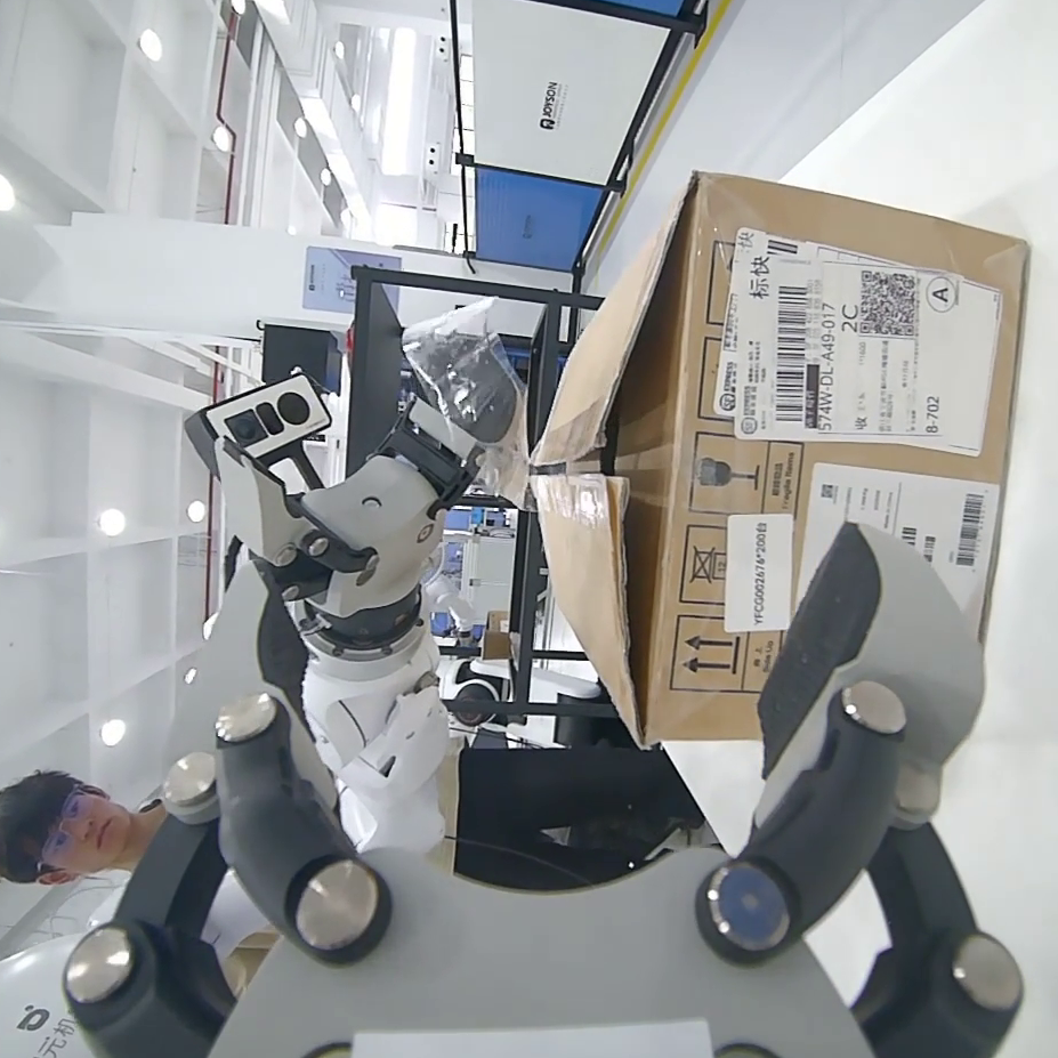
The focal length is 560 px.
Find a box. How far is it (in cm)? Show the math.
Position in the image: (796, 361)
Endpoints: (732, 738), (805, 191)
Size in the image = sqrt((805 - 732)**2 + (738 - 191)**2) = 552 px
Physical size ~ 23.4 cm
Depth = focal length * physical size / size in the image = 560 * 23.4 / 552 = 23.7 cm
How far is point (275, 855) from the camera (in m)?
0.06
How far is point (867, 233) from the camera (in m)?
0.23
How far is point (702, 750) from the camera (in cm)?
53.7
